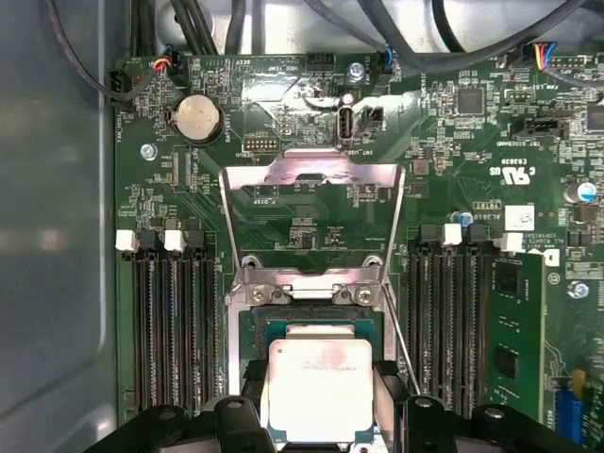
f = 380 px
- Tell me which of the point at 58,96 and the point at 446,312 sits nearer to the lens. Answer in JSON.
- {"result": "point at 58,96"}
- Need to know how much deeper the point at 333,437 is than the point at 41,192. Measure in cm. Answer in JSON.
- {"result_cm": 2.8}
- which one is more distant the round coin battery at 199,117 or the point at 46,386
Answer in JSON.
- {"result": "round coin battery at 199,117"}
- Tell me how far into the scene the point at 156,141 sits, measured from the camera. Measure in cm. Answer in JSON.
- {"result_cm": 17.1}
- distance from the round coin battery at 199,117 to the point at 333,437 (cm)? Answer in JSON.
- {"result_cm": 14.8}
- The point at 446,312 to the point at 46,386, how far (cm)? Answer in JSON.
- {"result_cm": 16.0}
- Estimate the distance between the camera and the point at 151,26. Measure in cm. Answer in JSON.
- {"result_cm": 18.5}
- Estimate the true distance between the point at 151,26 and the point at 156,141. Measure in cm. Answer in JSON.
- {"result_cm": 6.3}
